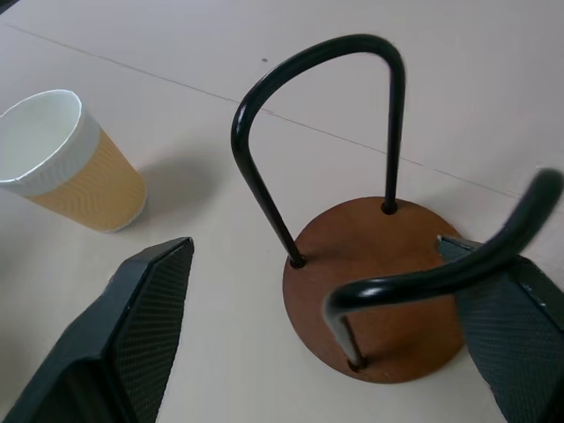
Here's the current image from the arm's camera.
Tell me how far into the scene point <300, 153> sits, measured from the camera. Answer in centimeters. Digits only.
=> 26
Does point <152, 92> appear deeper in the image than point <368, 400>? Write 1 for yes and 0 for no.
=> 1
Estimate depth: point <281, 359>. Answer in centimeters. Digits only.
=> 19
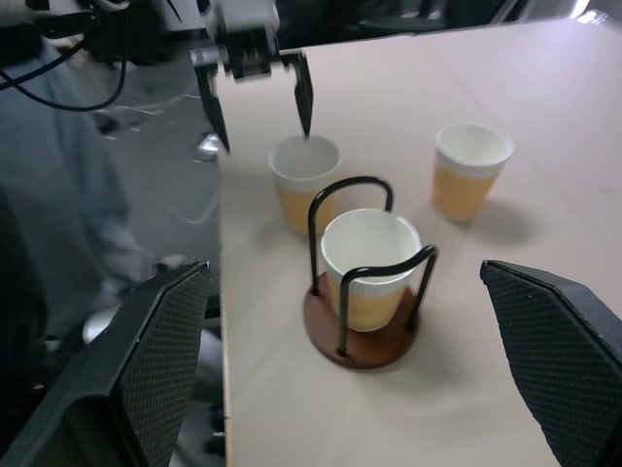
Tell me how far into the scene the holder at <359, 336> sits, measured from the camera. Answer in centimeters. Digits only.
=> 33
Does point <442, 220> appear deeper in the image than point <138, 302>? Write 1 for yes and 0 for no.
=> 1
Estimate depth: point <279, 229>. Answer in centimeters. Digits only.
=> 42
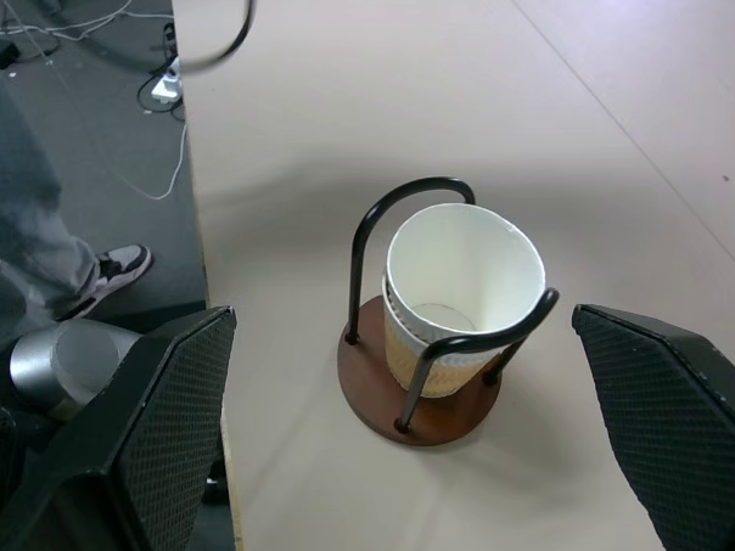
Tell me how far into the scene point <565, 56> sits, measured from the camera. Answer in centimeters. Digits only.
=> 52
Does point <16, 142> appear deeper in the image than point <396, 507>? Write 1 for yes and 0 for no.
=> 1
Estimate depth: point <312, 198>. Answer in centimeters. Digits only.
=> 39
